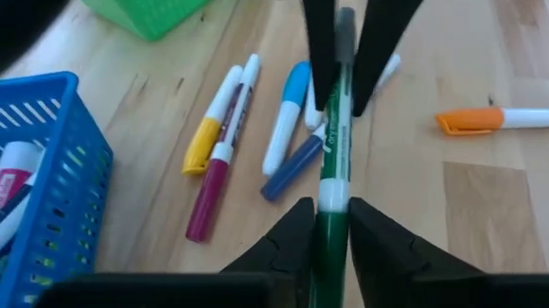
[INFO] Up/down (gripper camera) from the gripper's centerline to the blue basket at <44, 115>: Up.
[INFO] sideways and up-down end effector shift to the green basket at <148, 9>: Left by 12.7 cm / up by 8.3 cm.
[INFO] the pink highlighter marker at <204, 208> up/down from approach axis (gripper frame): Down by 2.5 cm.
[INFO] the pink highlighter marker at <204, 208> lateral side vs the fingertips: Left.
